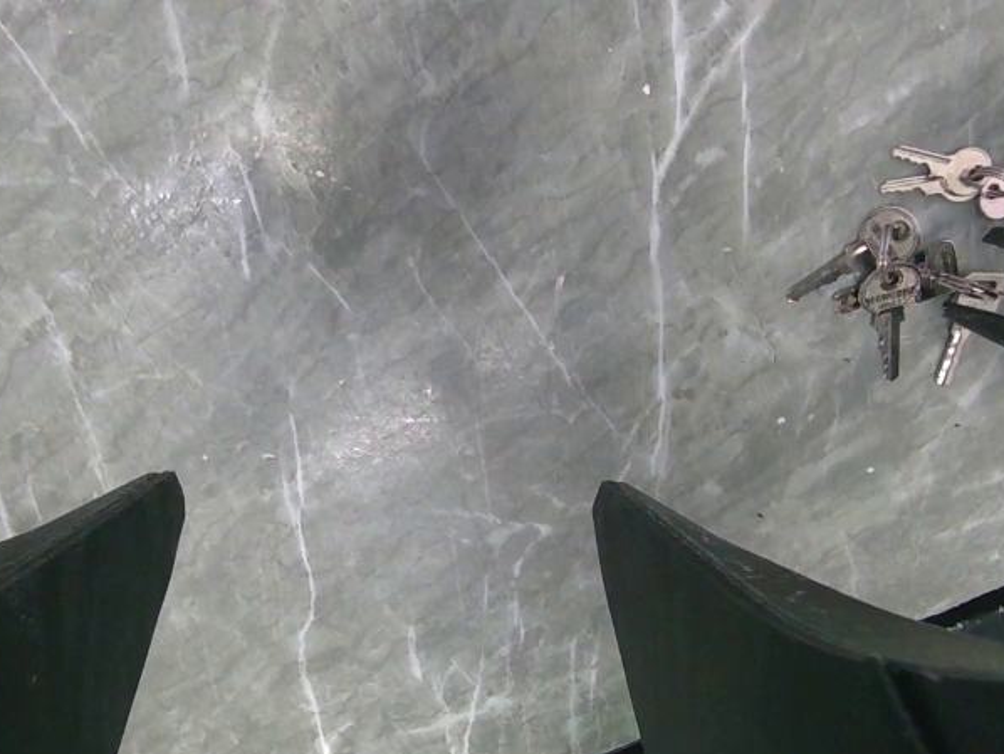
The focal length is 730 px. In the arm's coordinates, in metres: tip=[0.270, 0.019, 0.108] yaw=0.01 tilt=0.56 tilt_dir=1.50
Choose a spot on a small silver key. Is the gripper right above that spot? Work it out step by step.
Small silver key: pixel (994, 281)
Where the gripper would land: (384, 361)
Offset right in the image ≈ 0.207 m
Offset up in the image ≈ 0.028 m
Image right, in the arm's axes = (cos(yaw), sin(yaw)) = (cos(0.01), sin(0.01)) = (1.000, 0.010)
Image up, in the arm's axes = (-sin(yaw), cos(yaw)) = (-0.010, 1.000)
Move = offset right × image right + offset up × image up = 0.207 × (1.000, 0.010) + 0.028 × (-0.010, 1.000) = (0.207, 0.030) m
Target = tip + move = (0.270, 0.019) + (0.207, 0.030) = (0.477, 0.049) m
Length of the move = √(0.207² + 0.030²) = 0.209 m
Lined up (within 0.02 m)? 0.209 ≥ 0.02, so no
